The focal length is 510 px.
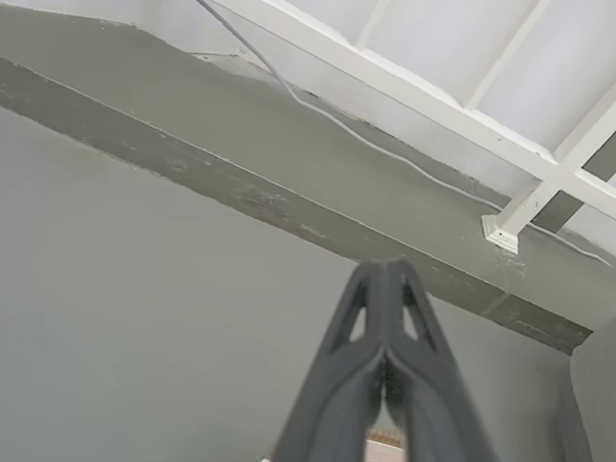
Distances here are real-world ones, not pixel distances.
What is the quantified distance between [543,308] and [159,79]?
2.353 feet

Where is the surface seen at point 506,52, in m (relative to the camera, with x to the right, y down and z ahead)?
(0.283, -0.257, 0.709)

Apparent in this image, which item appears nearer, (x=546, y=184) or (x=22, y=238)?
(x=22, y=238)

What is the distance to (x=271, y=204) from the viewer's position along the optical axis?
76.2 cm

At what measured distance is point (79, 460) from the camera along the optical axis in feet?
1.525

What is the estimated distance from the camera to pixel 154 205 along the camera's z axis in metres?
0.719

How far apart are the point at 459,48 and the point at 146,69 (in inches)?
21.83

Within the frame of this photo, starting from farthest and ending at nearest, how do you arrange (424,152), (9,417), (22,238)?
(424,152)
(22,238)
(9,417)

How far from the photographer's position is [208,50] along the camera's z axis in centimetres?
93.5

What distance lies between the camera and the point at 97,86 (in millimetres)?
727

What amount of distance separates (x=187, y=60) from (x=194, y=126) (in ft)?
0.630

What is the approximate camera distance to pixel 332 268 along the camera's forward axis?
773 millimetres

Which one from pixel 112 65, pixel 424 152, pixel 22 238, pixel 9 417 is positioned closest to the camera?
pixel 9 417

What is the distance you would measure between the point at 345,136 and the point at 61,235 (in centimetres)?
50.1

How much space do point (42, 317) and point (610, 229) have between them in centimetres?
107.9

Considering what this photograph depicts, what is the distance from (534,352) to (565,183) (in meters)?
0.293

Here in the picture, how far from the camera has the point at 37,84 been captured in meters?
0.700

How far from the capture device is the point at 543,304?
81.9 centimetres

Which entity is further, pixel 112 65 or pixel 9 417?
pixel 112 65

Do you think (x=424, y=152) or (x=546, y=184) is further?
(x=424, y=152)

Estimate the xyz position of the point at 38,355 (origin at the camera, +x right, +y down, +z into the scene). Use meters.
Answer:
(-0.261, 0.122, 0.516)

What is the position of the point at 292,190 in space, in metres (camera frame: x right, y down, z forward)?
(-0.021, -0.059, 0.750)

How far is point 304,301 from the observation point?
0.706 meters
